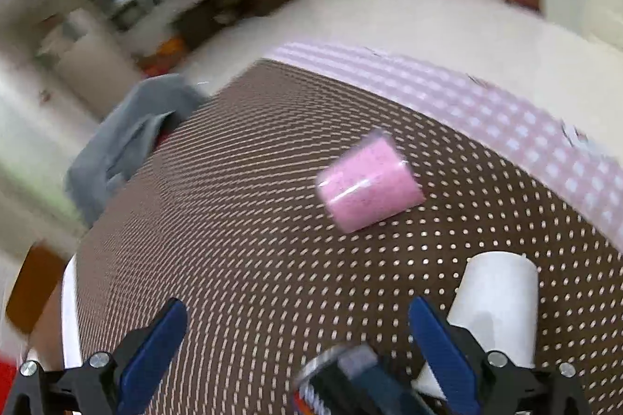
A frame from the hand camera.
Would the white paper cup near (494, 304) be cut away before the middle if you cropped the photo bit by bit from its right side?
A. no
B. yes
B.
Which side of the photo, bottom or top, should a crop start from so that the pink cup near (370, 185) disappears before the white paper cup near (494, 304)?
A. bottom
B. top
B.
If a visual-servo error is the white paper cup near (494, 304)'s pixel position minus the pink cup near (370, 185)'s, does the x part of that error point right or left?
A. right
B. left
A.
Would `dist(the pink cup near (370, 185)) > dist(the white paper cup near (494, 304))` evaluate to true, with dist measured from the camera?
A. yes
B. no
A.
